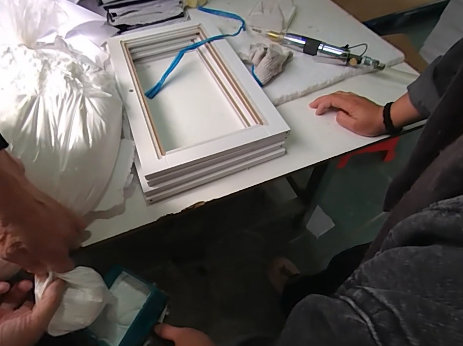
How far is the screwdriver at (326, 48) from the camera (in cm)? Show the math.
Edges: (252, 28), (384, 67)
Actual size across the line of sight ≈ 31.7 cm
Size in the image = √((384 − 252)² + (67 − 28)²) = 138 px
Focal length ≈ 290 px
Depth = focal length × actual size ÷ size in the image = 290 × 31.7 ÷ 138 = 66.6 cm
